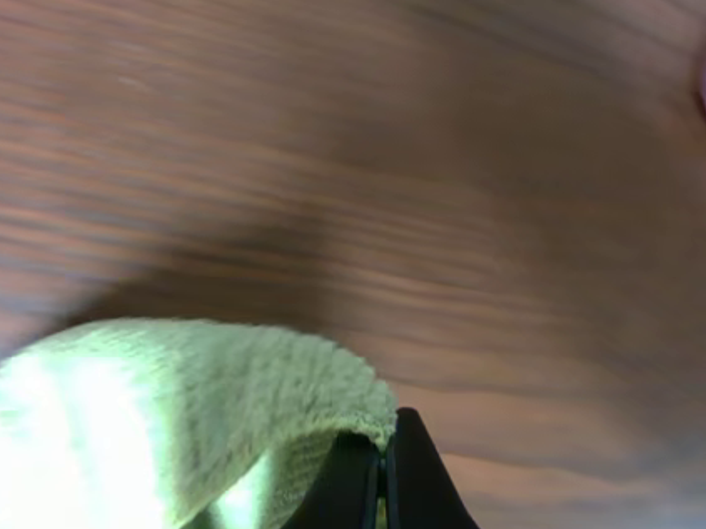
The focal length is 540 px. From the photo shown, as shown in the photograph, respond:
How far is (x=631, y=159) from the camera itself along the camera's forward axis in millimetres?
244

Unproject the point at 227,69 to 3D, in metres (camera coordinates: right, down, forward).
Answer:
(-0.046, -0.072, 0.201)

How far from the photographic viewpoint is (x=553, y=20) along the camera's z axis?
23.5 cm

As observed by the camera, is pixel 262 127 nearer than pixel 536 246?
Yes

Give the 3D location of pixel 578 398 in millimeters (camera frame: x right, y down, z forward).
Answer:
(99, 59, 233)

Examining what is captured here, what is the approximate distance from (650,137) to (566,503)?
17.1cm

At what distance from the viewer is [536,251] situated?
0.23 m

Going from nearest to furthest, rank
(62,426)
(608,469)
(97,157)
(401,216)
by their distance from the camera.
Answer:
1. (62,426)
2. (97,157)
3. (401,216)
4. (608,469)

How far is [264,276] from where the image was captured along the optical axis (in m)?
0.20

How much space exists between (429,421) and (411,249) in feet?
0.23

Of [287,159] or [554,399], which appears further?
[554,399]

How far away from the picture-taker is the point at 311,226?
0.680 feet

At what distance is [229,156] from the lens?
201 mm

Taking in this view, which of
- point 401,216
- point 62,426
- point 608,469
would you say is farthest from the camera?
point 608,469

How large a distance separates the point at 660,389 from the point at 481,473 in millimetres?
96

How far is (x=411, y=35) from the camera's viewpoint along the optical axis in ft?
0.72

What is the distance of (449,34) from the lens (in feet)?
0.73

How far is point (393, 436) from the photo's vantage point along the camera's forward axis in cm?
8.3

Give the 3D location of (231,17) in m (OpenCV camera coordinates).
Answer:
(-0.045, -0.092, 0.202)

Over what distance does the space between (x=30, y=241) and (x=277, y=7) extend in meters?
0.12

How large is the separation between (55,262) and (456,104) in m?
0.16

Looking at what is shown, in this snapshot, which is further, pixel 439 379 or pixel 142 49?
pixel 439 379

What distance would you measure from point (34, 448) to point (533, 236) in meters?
0.19
